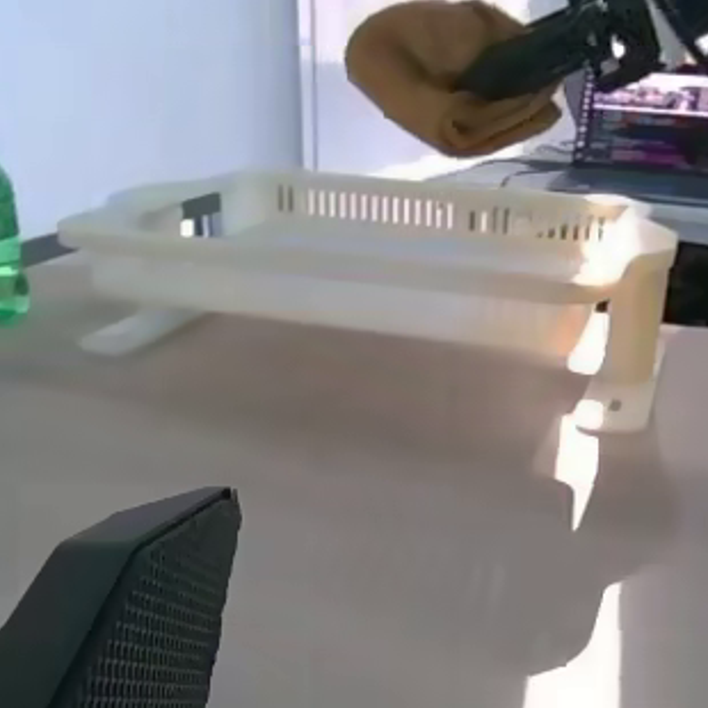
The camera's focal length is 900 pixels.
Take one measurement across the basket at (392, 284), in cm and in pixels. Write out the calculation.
Actual span ~ 36.8 cm
Endpoints: (61, 237), (660, 323)
Span in the image = sqrt((660 - 61)**2 + (323 - 237)**2) = 605 px
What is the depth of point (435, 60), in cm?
46.5
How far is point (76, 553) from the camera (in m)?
0.077
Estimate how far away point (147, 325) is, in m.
0.674
